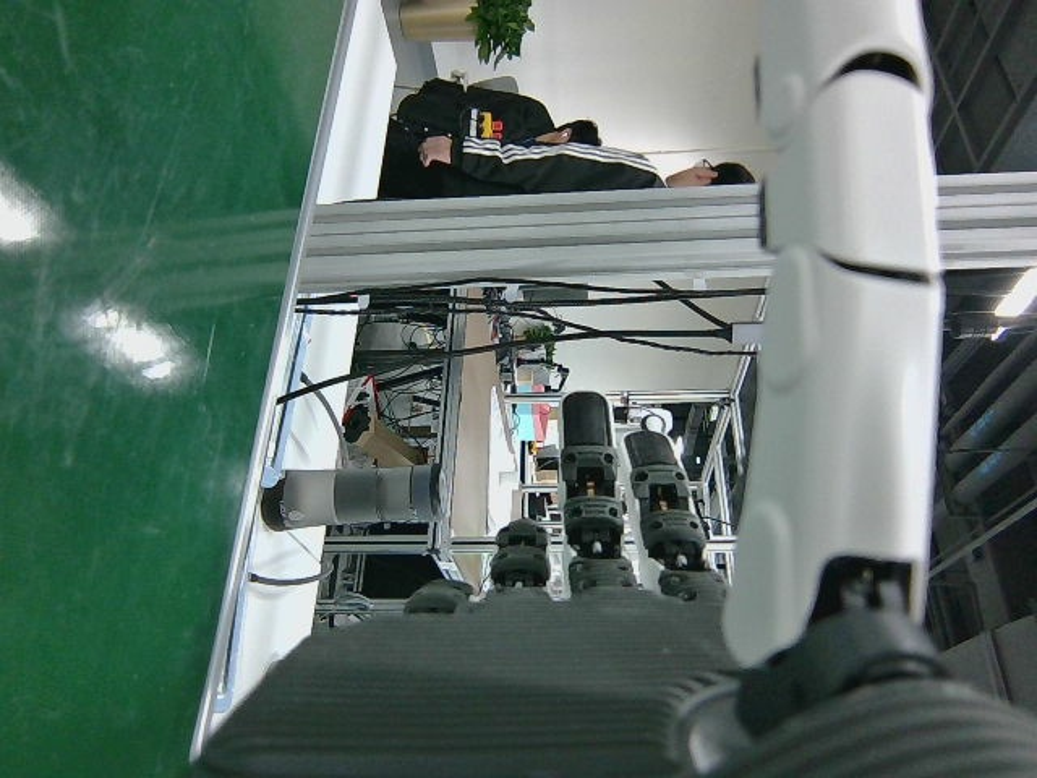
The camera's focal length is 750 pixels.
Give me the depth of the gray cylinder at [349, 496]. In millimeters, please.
933 millimeters
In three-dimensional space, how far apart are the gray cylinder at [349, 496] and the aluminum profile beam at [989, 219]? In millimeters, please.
725 millimeters
